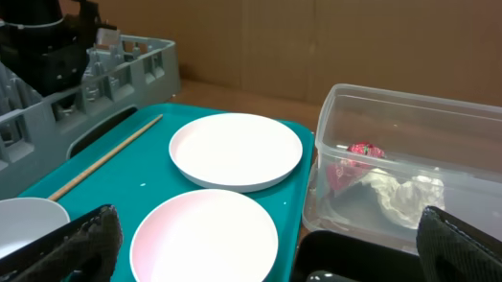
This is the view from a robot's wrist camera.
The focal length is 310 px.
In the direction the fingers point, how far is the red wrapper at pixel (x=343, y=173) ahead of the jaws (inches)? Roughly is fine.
7 inches

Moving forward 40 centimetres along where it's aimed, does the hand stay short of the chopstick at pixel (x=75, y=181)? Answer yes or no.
no

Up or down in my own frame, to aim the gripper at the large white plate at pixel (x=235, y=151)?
down

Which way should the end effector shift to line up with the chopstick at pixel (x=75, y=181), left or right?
left

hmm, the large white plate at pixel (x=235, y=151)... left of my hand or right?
left

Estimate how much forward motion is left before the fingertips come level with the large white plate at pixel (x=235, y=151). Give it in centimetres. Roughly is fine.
31 centimetres

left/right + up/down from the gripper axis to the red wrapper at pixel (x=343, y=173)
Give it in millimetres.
73 millimetres right, 113 millimetres down

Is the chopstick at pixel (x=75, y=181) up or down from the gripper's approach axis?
down

